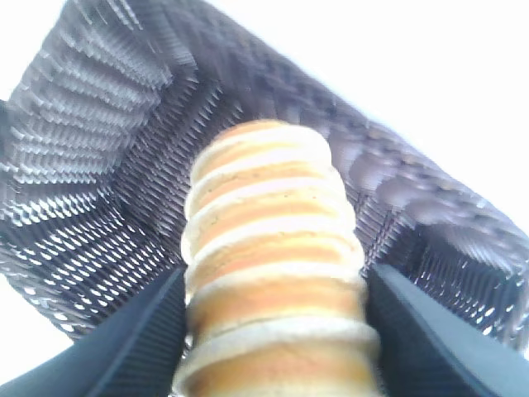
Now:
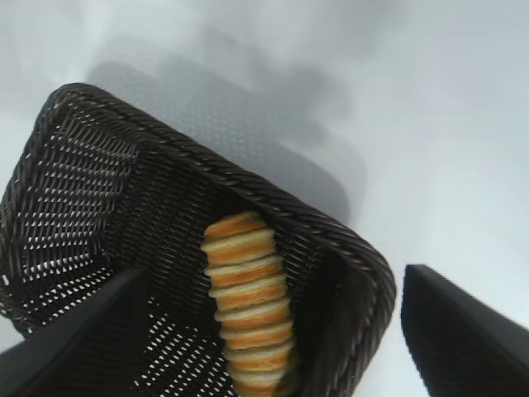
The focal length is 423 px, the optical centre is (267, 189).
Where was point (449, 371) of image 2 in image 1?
on the gripper
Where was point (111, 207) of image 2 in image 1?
[131, 140]
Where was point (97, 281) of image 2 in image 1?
[109, 231]
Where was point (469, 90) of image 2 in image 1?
out of view
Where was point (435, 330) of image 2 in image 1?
on the gripper
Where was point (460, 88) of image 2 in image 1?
out of view
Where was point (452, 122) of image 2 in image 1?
out of view
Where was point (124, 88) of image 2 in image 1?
out of view
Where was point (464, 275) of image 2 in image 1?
out of view
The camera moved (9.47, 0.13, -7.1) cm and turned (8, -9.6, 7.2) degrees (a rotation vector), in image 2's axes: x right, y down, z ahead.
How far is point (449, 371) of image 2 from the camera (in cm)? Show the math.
Same point in image 1: it moves with the camera, so can't triangulate
Estimated depth ≈ 9.7 cm
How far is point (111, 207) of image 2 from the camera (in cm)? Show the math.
Same point in image 1: (131, 140)
Lens distortion: small
Corrected for the turn = (131, 140) rotated by (-8, 9.6, -7.2) degrees = (205, 212)
Parallax in x = 205 − 111 = 94 px
Pixels from centre = 205 − 267 = -62 px
Depth = (focal length × move right − pixels from centre × move ahead) / parallax = (423 × 9.47 − (-62) × (-7.1)) / 94 = (4005.81 − 440.2) / 94 = 3565.61 / 94 = 37.9 cm
